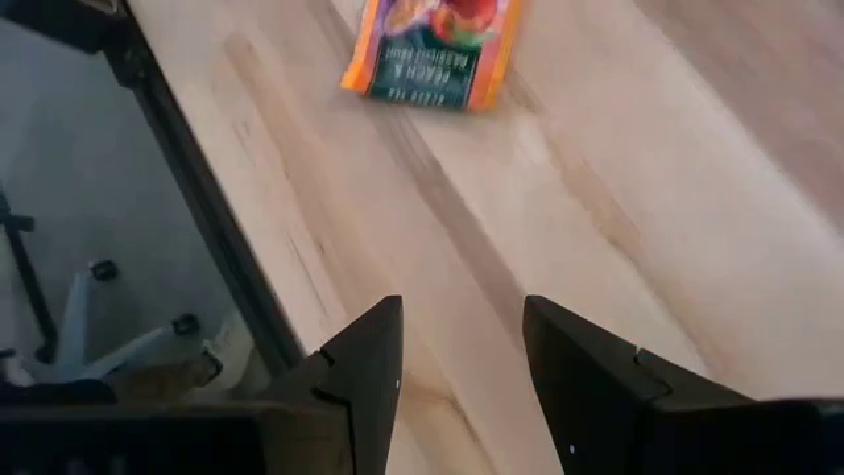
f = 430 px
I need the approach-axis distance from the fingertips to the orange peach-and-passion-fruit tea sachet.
86 millimeters

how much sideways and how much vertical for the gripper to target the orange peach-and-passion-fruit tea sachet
9 millimeters left and 68 millimeters up

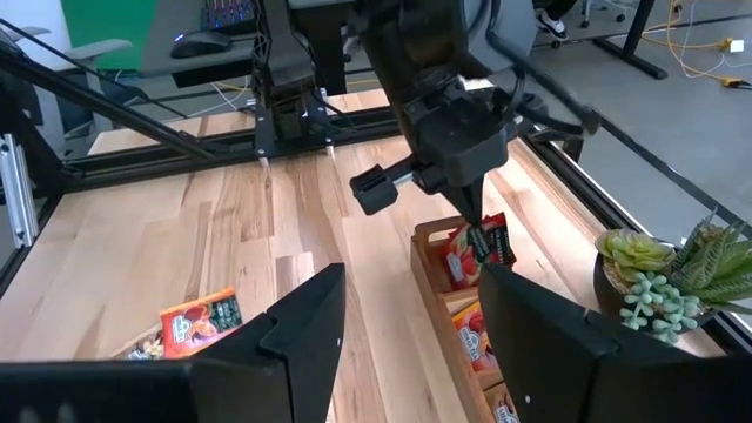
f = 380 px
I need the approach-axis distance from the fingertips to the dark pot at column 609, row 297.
206 millimeters

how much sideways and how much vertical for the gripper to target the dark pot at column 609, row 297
199 millimeters right and 144 millimeters down

